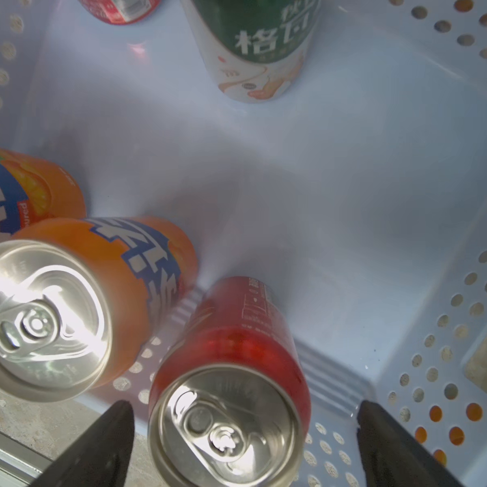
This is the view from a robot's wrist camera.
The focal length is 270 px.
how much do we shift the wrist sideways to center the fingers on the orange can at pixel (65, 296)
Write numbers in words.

left sixty-two millimetres

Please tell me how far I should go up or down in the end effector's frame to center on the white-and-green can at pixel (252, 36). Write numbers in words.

up one hundred twelve millimetres

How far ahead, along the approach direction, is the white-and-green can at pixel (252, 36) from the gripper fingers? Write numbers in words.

sixty-six millimetres

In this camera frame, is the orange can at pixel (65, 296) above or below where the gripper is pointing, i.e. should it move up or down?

up

